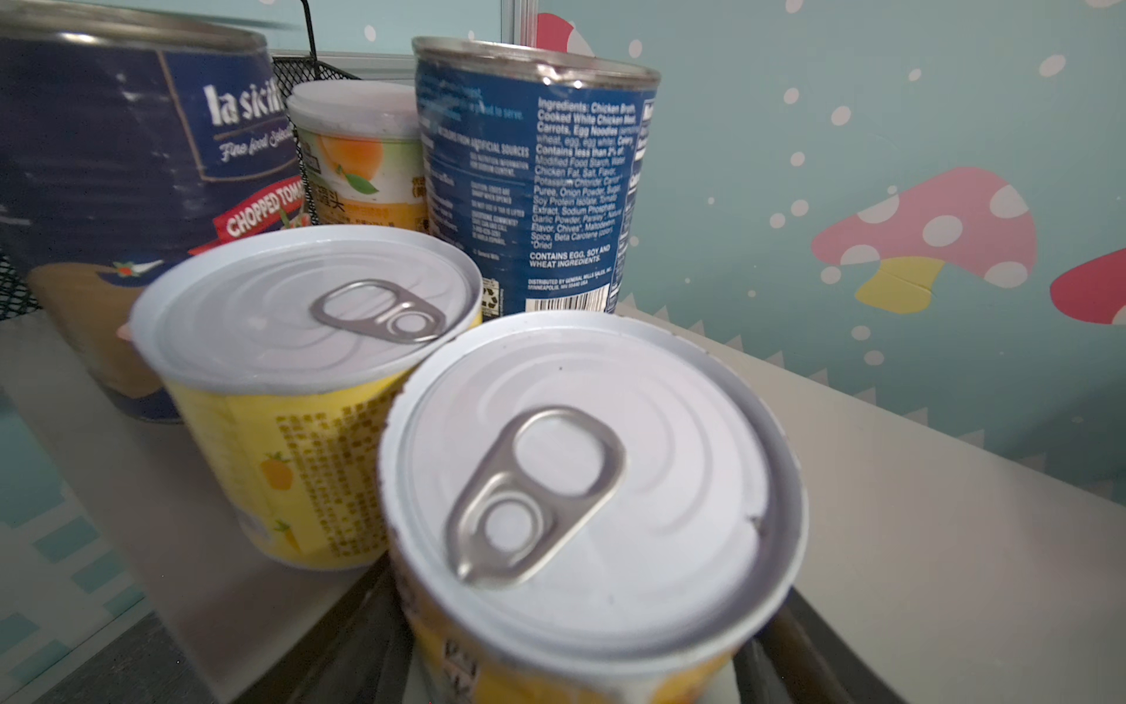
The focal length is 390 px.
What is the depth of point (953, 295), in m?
0.450
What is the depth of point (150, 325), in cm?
8.1
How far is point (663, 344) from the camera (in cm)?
10.0
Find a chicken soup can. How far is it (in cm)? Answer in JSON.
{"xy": [592, 492], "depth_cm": 6.5}
